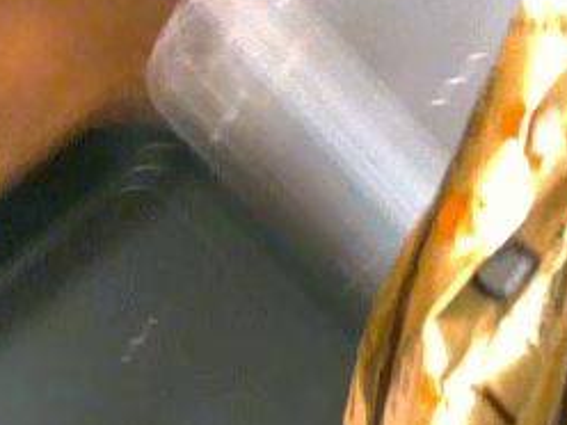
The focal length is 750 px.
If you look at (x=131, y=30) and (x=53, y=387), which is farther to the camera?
(x=131, y=30)

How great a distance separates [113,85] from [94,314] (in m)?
0.087

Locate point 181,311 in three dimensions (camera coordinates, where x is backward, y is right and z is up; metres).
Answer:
(-0.276, -0.035, -0.036)

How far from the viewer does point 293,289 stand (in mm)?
282

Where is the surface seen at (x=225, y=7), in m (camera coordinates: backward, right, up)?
(-0.211, -0.015, 0.056)

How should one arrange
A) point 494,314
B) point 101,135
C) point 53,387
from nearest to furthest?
point 494,314
point 53,387
point 101,135

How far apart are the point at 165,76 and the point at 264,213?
0.066m

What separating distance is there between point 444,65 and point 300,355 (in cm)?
13.4

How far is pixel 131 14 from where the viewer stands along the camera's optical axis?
30.6 centimetres

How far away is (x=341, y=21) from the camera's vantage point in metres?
0.303

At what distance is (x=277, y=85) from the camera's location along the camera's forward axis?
205 mm

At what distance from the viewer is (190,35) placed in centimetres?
30.6

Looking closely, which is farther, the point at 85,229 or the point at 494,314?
the point at 85,229

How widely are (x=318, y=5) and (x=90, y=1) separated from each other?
0.289ft

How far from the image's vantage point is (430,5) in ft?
1.032

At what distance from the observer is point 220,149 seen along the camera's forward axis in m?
0.293

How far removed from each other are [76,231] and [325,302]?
93mm

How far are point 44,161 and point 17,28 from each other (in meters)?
0.057

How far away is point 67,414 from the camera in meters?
0.262

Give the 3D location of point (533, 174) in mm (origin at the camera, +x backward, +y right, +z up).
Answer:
(-63, 22, 3)

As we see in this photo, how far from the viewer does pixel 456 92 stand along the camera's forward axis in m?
0.306

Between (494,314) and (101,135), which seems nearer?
(494,314)

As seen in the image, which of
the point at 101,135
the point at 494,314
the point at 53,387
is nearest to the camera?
the point at 494,314
